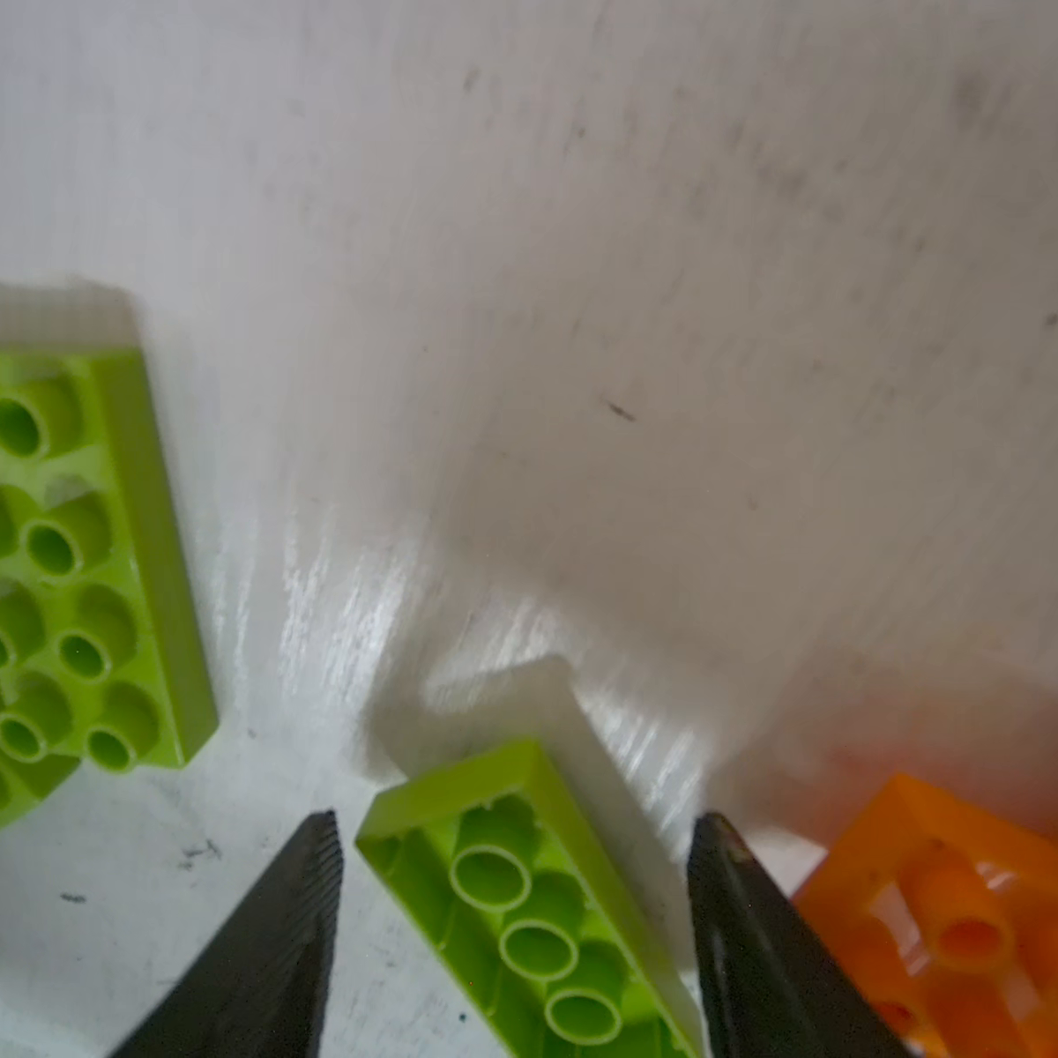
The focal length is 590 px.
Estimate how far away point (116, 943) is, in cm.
13.5
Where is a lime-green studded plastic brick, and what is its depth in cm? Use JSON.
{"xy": [476, 843], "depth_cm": 9.1}
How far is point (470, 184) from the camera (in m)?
0.07
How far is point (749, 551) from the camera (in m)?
0.09
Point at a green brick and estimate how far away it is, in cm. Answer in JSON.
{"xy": [29, 428], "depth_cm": 8.4}
